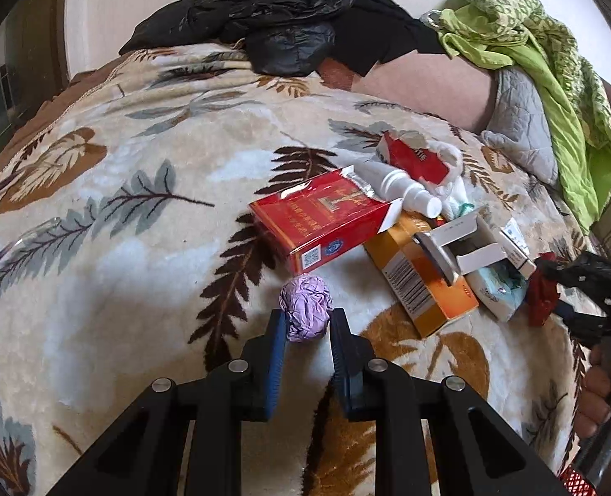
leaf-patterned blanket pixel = (123, 232)
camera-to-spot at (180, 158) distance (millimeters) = 175
